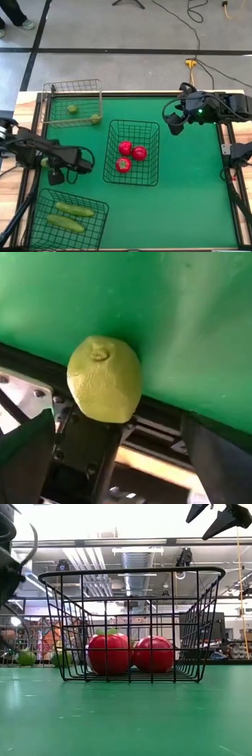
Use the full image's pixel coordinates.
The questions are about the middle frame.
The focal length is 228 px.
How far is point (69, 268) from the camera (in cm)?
11.2
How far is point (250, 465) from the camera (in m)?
0.07
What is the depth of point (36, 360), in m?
0.18
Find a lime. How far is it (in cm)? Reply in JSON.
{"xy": [103, 379], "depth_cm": 11.9}
